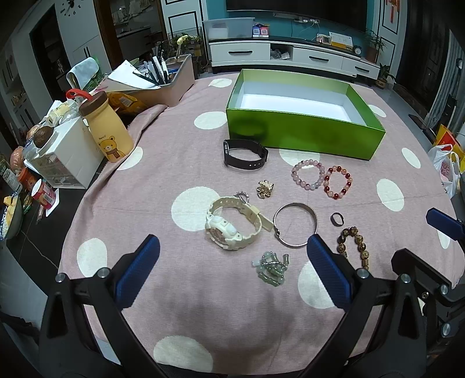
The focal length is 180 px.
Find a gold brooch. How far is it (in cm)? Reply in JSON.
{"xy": [265, 188], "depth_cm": 23.6}
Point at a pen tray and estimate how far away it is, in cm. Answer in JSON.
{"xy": [165, 81], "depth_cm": 38.5}
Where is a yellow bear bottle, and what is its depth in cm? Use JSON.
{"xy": [107, 130], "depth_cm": 26.0}
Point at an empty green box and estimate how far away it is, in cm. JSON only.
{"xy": [302, 133], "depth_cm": 25.9}
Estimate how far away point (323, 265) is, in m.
0.082
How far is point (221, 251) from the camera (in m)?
0.202
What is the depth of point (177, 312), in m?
0.158
